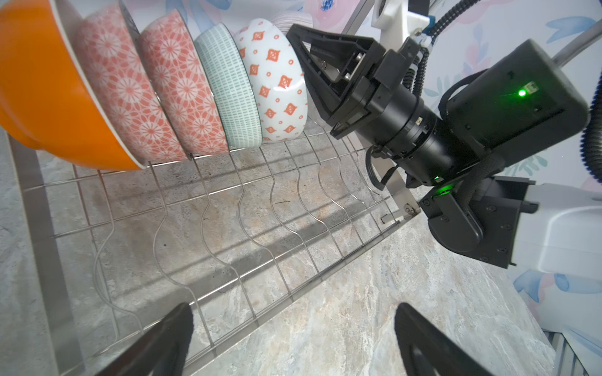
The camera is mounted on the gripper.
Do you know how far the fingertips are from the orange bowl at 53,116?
6.7 in

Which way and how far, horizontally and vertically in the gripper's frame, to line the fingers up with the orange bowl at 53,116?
left: 5.5 in, then up: 2.7 in

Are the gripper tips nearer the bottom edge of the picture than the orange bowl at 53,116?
yes

